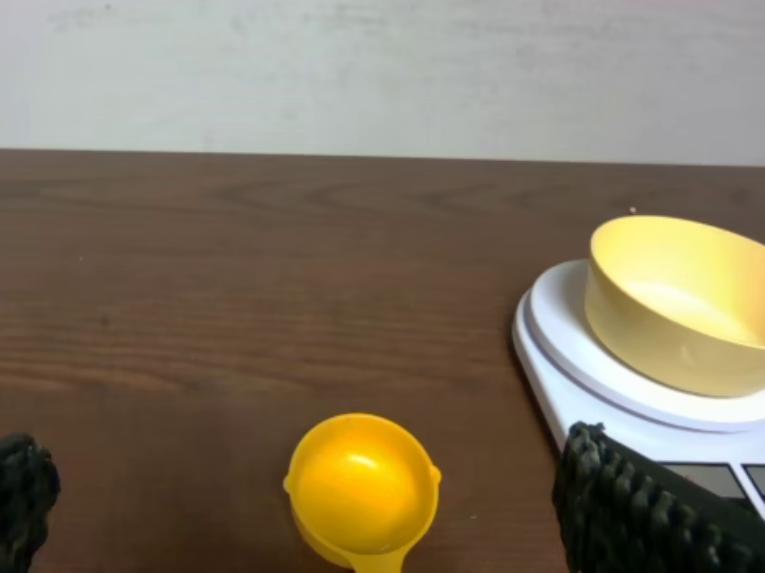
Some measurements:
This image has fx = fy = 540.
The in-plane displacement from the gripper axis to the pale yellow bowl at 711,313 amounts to 239 mm to the right and 88 mm down.
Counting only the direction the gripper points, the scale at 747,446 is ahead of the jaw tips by 129 mm.
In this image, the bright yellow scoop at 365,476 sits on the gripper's right.
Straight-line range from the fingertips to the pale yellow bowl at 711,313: 326 mm.
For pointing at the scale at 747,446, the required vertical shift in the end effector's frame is down.
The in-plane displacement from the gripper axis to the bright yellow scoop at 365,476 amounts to 27 mm to the right and 127 mm down.
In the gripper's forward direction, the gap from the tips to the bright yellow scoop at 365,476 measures 118 mm.
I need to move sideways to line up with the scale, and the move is 217 mm to the right.
